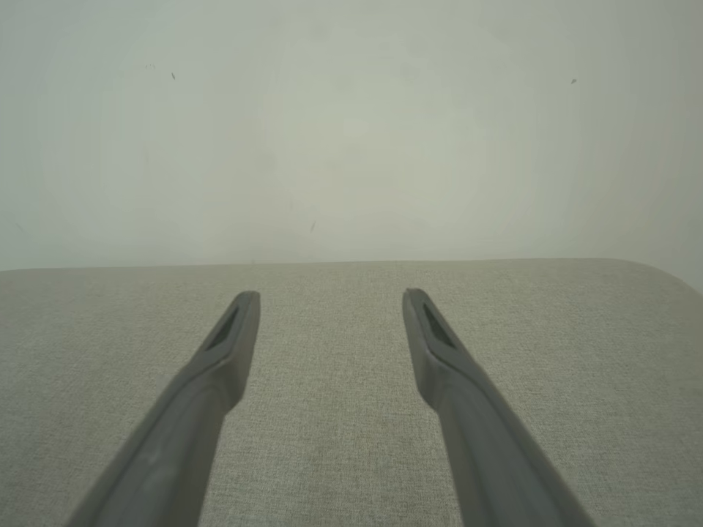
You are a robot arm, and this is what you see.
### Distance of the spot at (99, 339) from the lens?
33.5 cm

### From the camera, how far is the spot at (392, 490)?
19.9 cm

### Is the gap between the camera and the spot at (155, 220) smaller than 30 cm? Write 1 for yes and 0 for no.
0

